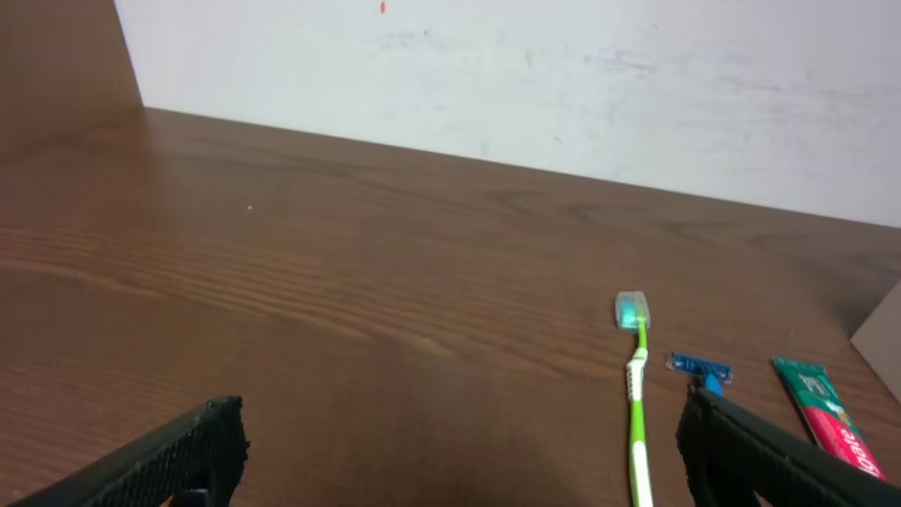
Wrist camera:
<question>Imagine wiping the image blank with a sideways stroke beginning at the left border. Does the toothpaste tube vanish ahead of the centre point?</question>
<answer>no</answer>
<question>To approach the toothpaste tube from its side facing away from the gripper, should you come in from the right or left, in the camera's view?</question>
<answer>right</answer>
